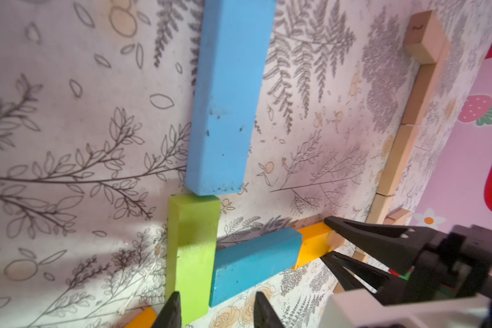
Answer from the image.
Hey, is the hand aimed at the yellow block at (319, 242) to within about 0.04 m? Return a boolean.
False

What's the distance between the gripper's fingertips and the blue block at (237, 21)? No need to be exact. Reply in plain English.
The straight-line distance between the gripper tips and the blue block at (237, 21) is 0.11 m.

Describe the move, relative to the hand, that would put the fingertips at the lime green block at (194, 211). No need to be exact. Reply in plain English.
The fingertips will meet the lime green block at (194, 211) after a gripper-frame move of 0.01 m left, 0.03 m up and 0.02 m forward.

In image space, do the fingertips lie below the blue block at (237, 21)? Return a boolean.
True.

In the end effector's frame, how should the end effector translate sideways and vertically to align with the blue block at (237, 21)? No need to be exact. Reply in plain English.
In the end effector's frame, pointing the fingers straight at the blue block at (237, 21) calls for a shift of 0.01 m right and 0.11 m up.

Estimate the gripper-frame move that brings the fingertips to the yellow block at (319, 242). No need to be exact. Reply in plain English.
The fingertips will meet the yellow block at (319, 242) after a gripper-frame move of 0.10 m right, 0.04 m down and 0.08 m forward.

